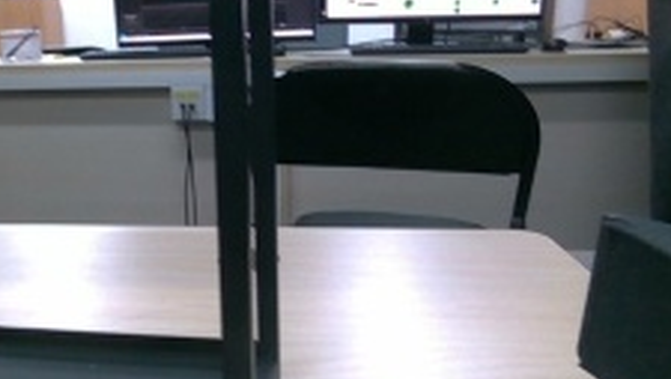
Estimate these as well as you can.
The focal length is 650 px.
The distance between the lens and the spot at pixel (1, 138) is 65.1 inches.
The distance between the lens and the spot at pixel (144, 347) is 14.1 inches.
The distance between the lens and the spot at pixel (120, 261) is 22.3 inches.
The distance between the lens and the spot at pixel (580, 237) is 70.7 inches.
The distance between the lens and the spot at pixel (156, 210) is 68.1 inches.
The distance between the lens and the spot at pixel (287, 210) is 67.0 inches.
